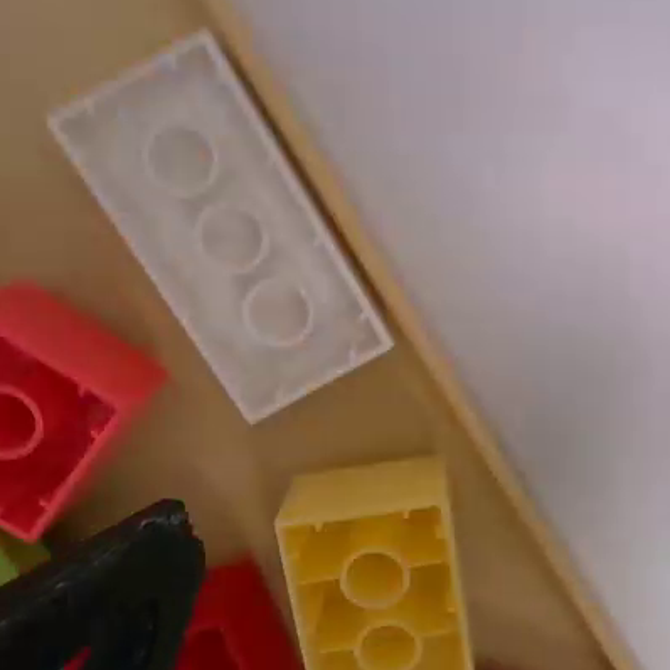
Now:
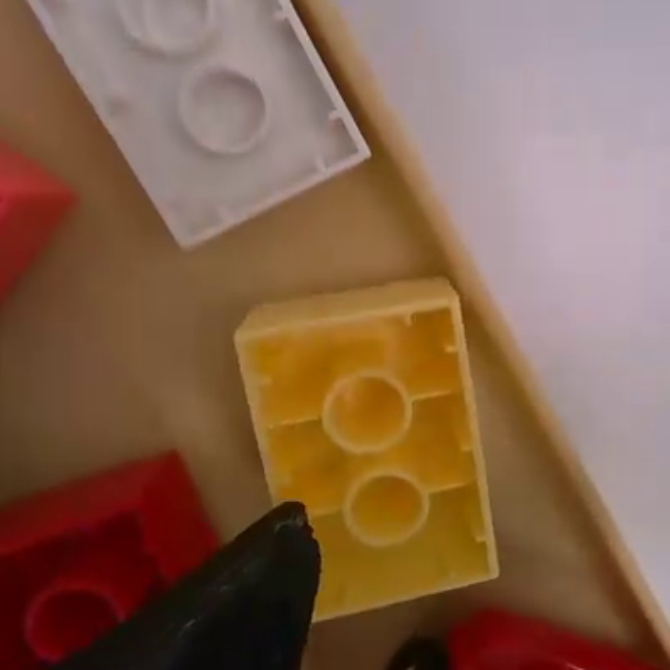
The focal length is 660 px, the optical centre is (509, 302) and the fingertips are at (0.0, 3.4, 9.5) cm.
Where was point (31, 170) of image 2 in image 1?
[135, 365]
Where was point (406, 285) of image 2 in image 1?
[413, 467]
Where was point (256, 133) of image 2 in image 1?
[302, 331]
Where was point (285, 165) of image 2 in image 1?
[325, 355]
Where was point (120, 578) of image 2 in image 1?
[207, 669]
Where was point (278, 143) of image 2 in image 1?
[319, 337]
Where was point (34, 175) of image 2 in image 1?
[140, 381]
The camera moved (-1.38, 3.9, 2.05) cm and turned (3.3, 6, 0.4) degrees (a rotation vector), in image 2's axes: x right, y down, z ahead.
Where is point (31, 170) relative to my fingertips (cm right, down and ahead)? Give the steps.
Match in image 1: (135, 365)
Lens distortion: small
With the camera's turn undone = (135, 365) rotated by (-3.3, -6, -0.4) degrees = (35, 412)
Shift in y = 412 - 170 = 242 px
Pixels from centre = 412 - 302 = 110 px
Depth = (focal length * move down - pixels from centre * move ahead) / shift = (660 * 3.9 - 110 * 2.05) / 242 = (2574 - 225.5) / 242 = 2348.5 / 242 = 9.7 cm
Right of the camera = (x - centre x) * depth / focal length = (31 - 509) * 9.7 / 660 = -7.0 cm
Down from the camera = (y - centre y) * depth / focal length = (170 - 302) * 9.7 / 660 = -1.9 cm
Offset = (right, down, depth) - fingertips = (-7.0, -1.9, 9.7) - (0.0, 3.4, 9.5) = (-7.0, -5.3, 0.2) cm
Between the fingers? no
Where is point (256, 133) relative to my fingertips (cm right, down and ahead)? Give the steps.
Match in image 1: (302, 331)
Lens distortion: small
With the camera's turn undone = (302, 331) rotated by (-3.3, -6, -0.4) degrees = (222, 373)
Shift in y = 373 - 133 = 240 px
Pixels from centre = 373 - 302 = 71 px
Depth = (focal length * move down - pixels from centre * move ahead) / shift = (660 * 3.9 - 71 * 2.05) / 240 = (2574 - 145.55) / 240 = 2428.45 / 240 = 10.1 cm
Right of the camera = (x - centre x) * depth / focal length = (256 - 509) * 10.1 / 660 = -3.9 cm
Down from the camera = (y - centre y) * depth / focal length = (133 - 302) * 10.1 / 660 = -2.6 cm
Offset = (right, down, depth) - fingertips = (-3.9, -2.6, 10.1) - (0.0, 3.4, 9.5) = (-3.9, -6.0, 0.6) cm
Between the fingers? no
